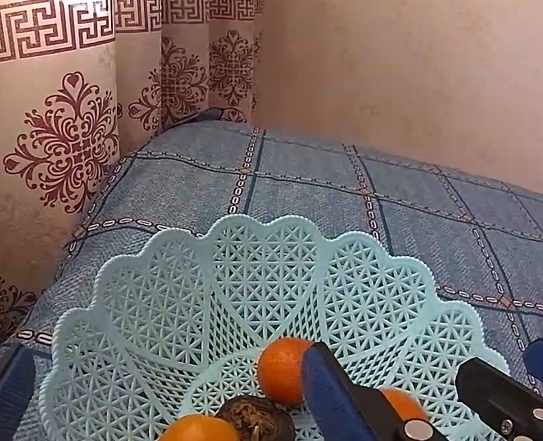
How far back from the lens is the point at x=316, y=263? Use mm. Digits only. 251
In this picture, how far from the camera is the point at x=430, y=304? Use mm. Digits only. 222
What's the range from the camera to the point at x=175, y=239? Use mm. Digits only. 219
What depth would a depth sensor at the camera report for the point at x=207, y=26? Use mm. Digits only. 550
